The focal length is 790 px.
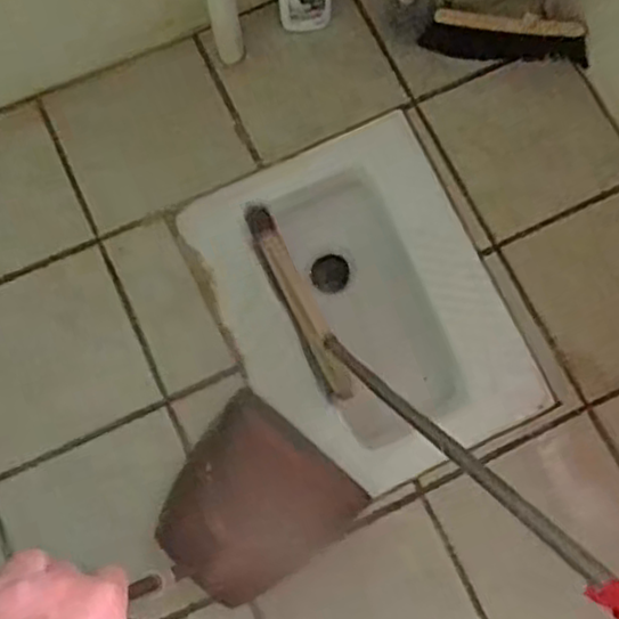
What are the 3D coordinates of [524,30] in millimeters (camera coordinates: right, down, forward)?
(383, -497, 1381)

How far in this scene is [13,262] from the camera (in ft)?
4.75

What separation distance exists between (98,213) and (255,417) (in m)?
0.46

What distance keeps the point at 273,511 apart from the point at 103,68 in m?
0.82

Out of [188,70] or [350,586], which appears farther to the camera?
[188,70]

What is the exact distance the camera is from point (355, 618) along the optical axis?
122.3cm

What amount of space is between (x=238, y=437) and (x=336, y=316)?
0.39m

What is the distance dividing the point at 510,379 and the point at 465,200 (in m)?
0.32

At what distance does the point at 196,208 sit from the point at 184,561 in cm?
58.1

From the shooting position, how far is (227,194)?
4.572ft

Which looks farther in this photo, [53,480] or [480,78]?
[480,78]

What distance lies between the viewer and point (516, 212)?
134.0 centimetres

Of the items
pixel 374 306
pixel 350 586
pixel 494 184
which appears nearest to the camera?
pixel 350 586

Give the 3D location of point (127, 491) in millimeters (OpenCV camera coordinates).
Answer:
(-293, 293, 1286)

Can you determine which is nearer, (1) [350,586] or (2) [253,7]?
(1) [350,586]

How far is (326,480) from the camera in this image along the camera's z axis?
1.26 m

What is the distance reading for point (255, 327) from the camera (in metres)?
1.33

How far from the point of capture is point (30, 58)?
1.36 m

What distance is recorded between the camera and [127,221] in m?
1.37

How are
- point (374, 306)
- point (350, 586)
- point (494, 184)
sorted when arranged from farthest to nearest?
point (374, 306), point (494, 184), point (350, 586)

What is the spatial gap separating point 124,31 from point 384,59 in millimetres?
470

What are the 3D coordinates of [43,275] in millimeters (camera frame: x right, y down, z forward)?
(-449, -58, 1347)

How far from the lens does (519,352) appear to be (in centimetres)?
131.1
